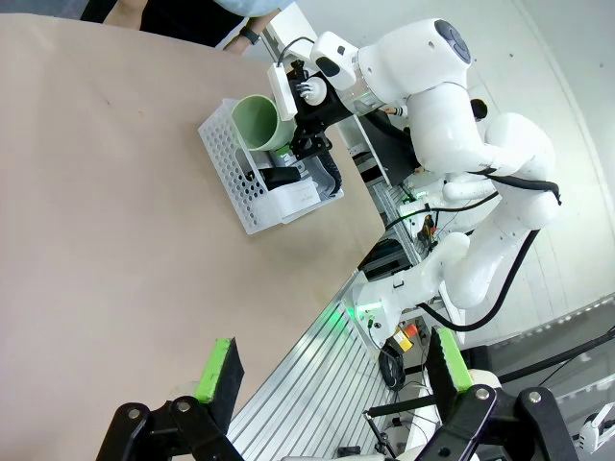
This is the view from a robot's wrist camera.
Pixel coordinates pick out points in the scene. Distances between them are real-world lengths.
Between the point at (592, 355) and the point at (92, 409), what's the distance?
2.91 m

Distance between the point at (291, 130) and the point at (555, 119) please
2.83 m

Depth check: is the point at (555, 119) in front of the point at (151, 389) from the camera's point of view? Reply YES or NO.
NO

